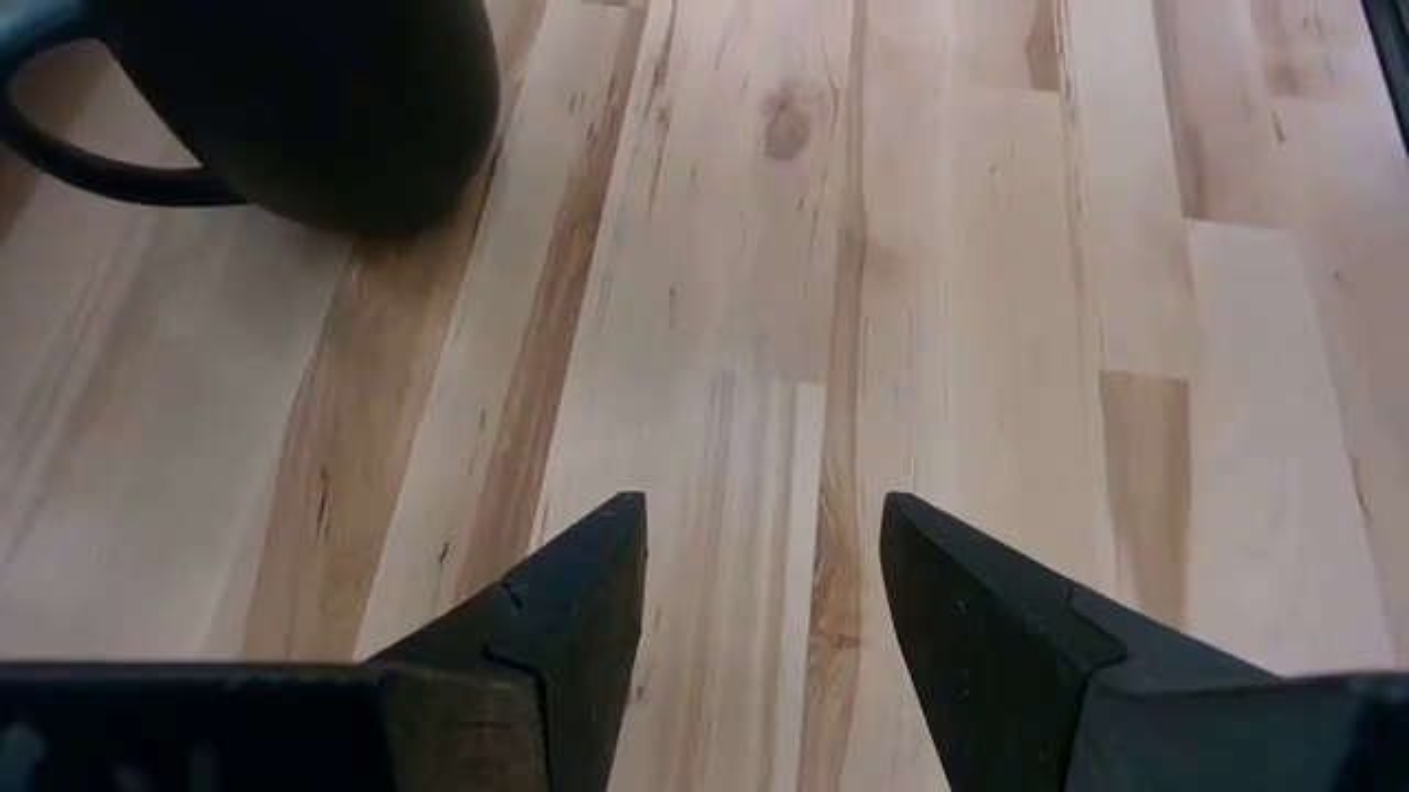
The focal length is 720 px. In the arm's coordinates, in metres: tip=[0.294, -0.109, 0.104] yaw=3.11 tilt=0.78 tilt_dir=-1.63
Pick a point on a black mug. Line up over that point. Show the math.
Black mug: pixel (287, 100)
Spot straight below the gripper: (734, 626)
Offset right in the picture ≈ -0.124 m
Offset up in the picture ≈ 0.125 m
Picture right, in the arm's axes = (cos(yaw), sin(yaw)) = (cos(3.11), sin(3.11)) = (-1.000, 0.032)
Picture up, in the arm's axes = (-sin(yaw), cos(yaw)) = (-0.032, -1.000)
Move = offset right · picture right + offset up · picture up = -0.124 · (-1.000, 0.032) + 0.125 · (-0.032, -1.000) = (0.120, -0.129) m
Target = tip + move = (0.294, -0.109) + (0.120, -0.129) = (0.414, -0.238) m
Length of the move = √(0.120² + (-0.129)²) = 0.176 m
Lined up to begin with (within 0.02 m)? 0.176 ≥ 0.02, so no
